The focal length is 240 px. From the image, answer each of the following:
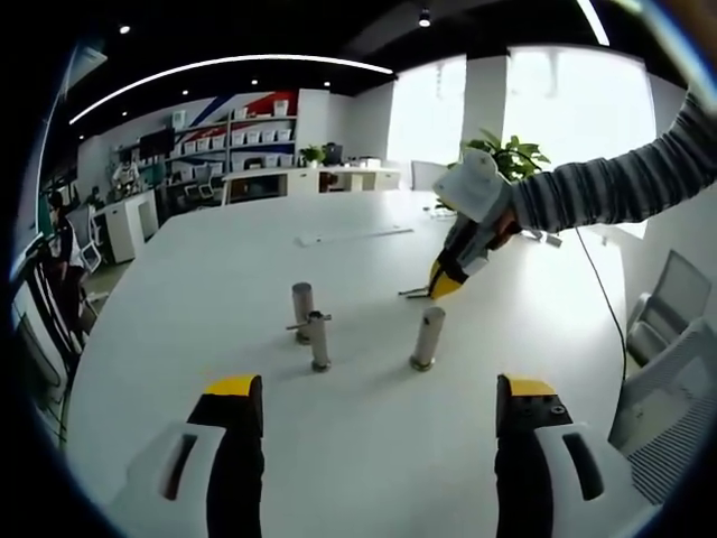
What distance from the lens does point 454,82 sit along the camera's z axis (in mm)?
2449

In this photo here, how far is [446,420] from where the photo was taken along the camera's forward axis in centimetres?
16.6

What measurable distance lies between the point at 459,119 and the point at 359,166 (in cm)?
173.1

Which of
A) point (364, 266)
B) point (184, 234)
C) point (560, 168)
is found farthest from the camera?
point (184, 234)

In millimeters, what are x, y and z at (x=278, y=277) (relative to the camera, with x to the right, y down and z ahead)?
(-151, 5, 354)

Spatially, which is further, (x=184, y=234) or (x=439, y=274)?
(x=184, y=234)

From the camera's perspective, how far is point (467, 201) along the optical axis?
0.749ft

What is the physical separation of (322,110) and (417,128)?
2497 millimetres

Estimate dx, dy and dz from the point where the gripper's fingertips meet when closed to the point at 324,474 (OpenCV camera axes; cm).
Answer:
(-3.9, 8.2, 0.4)

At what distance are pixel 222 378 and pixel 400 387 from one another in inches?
6.75

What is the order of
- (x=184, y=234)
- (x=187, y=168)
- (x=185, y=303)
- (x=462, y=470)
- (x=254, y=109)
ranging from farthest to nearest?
(x=254, y=109) → (x=187, y=168) → (x=184, y=234) → (x=185, y=303) → (x=462, y=470)

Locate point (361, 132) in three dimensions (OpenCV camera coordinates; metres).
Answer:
(-0.293, -3.195, 4.702)

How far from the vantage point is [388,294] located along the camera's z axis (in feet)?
1.107

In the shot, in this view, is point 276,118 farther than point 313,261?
Yes

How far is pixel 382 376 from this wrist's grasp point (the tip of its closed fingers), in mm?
101

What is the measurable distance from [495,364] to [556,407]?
17.7 cm

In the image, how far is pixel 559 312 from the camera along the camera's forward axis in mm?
315

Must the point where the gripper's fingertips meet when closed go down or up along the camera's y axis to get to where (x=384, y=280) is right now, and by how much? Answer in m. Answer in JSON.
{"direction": "up", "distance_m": 0.048}

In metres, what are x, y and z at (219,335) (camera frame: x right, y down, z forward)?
(-0.180, 0.071, 0.226)

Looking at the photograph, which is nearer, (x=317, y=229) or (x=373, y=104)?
(x=317, y=229)

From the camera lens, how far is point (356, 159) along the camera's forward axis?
12.307ft

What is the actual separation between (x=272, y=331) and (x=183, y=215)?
0.854 meters

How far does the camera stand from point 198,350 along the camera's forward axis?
7.89 inches

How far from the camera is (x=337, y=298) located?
317 millimetres

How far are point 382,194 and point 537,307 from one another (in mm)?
924

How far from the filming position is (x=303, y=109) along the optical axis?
4.149 meters

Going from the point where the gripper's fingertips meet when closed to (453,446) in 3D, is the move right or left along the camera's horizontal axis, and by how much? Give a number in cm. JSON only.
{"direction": "right", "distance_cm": 5.9}
